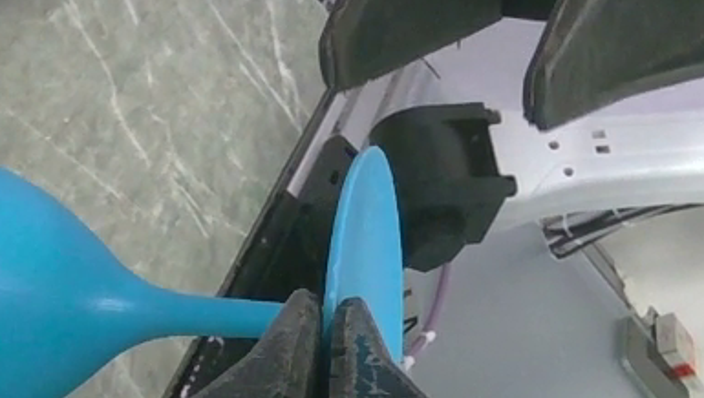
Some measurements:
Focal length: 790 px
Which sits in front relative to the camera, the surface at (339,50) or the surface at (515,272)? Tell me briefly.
The surface at (339,50) is closer to the camera.
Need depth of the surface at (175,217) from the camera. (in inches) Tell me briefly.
Close to 18.6 inches.
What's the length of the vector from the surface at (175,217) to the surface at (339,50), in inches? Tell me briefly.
Close to 12.5 inches.
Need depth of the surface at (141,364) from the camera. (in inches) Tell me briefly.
It's roughly 16.4 inches from the lens.
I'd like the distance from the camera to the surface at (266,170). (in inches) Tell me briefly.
That's 21.5 inches.
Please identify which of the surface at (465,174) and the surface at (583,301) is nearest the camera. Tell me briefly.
That's the surface at (465,174).
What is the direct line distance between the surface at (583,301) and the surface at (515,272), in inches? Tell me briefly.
About 5.1 inches, straight-line.
